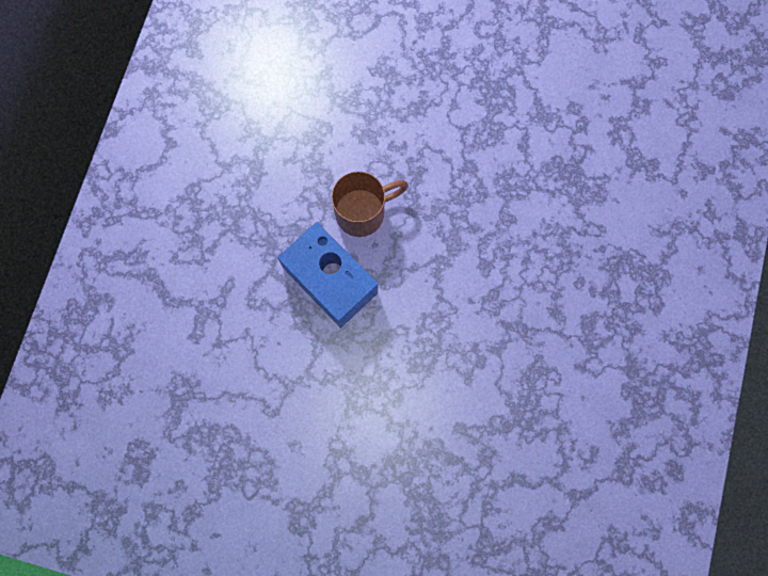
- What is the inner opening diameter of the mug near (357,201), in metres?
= 0.076
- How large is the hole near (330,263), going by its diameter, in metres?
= 0.033
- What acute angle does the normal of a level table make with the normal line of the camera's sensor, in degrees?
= 12
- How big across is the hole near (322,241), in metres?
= 0.015
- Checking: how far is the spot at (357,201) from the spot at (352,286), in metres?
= 0.165
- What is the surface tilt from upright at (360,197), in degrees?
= 90
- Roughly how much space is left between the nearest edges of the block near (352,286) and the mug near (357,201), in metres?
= 0.028
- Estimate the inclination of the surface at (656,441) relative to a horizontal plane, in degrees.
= 0
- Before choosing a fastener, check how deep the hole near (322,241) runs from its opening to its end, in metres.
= 0.016
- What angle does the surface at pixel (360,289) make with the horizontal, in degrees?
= 1
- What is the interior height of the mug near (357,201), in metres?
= 0.079
